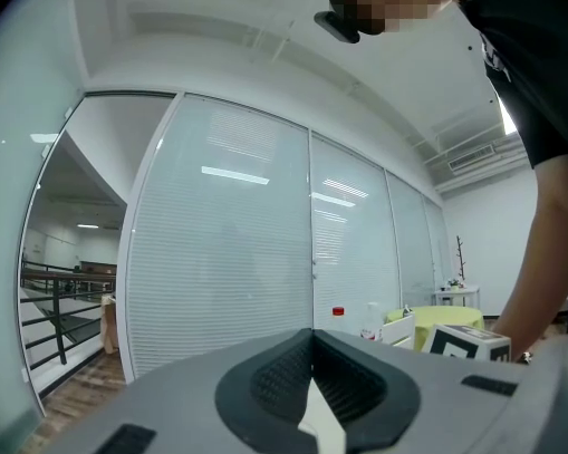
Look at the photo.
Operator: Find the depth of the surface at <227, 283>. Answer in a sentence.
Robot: I'd estimate 92.0 cm.
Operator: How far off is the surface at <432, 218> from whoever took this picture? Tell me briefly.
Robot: 227.4 cm, roughly.
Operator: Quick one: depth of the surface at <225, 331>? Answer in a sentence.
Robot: The camera is 83.6 cm from the surface at <225, 331>.
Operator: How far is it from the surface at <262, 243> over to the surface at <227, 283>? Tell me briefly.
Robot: ~32.5 cm
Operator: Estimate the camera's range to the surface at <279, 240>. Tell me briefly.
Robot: 111.3 cm.
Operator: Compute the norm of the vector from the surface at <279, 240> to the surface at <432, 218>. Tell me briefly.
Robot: Just about 285.6 cm.
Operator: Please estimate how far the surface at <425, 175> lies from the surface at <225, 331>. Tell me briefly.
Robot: About 389.8 cm apart.
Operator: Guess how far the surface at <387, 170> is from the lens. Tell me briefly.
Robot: 192.6 cm from the camera.
